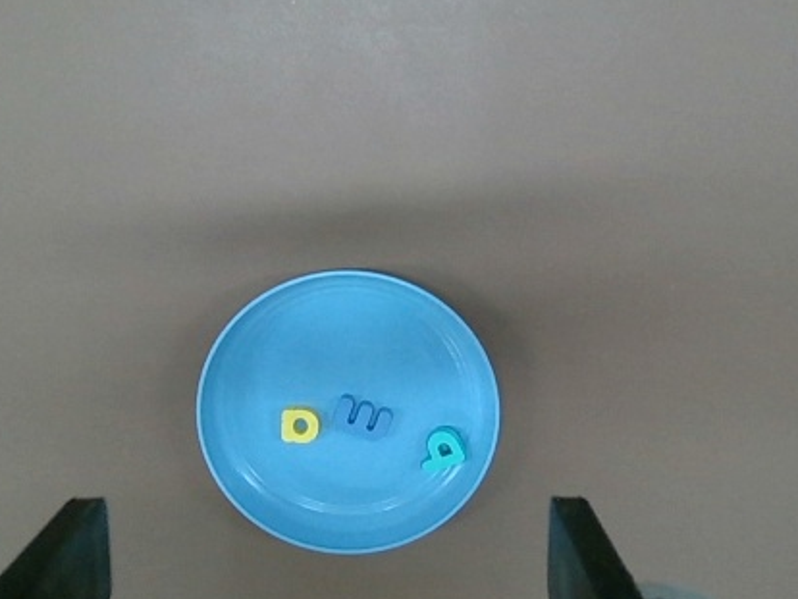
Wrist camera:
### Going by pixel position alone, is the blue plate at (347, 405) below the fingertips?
no

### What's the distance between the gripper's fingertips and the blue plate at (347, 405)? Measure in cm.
~34.7 centimeters

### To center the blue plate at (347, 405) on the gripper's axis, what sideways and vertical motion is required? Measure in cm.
left 1.1 centimeters and down 8.5 centimeters

